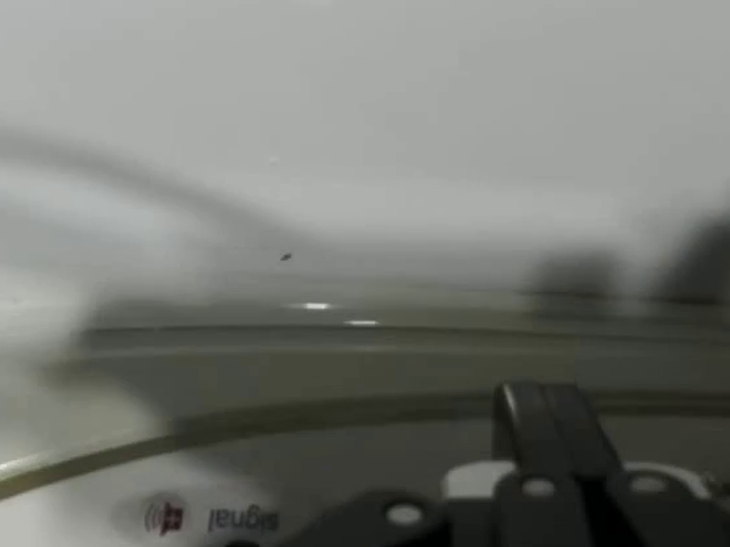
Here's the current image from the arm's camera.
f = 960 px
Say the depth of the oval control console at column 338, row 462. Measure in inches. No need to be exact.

7 inches

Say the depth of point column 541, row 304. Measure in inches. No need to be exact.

8 inches

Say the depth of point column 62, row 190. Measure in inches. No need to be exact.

8 inches

